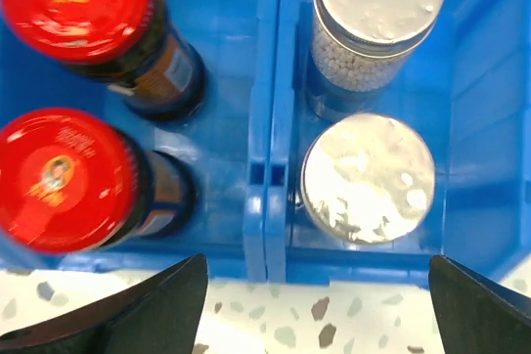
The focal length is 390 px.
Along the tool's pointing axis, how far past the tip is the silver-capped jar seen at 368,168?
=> 3.9 cm.
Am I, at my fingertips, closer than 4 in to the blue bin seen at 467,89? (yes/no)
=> No.
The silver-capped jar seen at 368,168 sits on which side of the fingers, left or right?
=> Right.
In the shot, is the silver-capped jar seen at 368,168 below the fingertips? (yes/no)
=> No.
